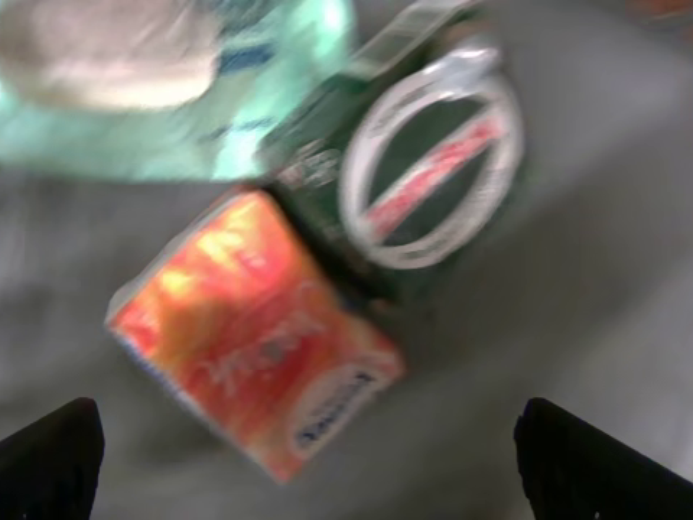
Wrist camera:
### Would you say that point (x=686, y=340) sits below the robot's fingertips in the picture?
No.

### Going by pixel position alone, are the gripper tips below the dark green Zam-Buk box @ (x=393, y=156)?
Yes.

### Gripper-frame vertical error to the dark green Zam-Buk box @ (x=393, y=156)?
4.4 cm up.

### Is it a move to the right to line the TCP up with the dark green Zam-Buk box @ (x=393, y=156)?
Yes.

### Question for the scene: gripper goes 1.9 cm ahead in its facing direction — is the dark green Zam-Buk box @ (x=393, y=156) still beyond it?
Yes.

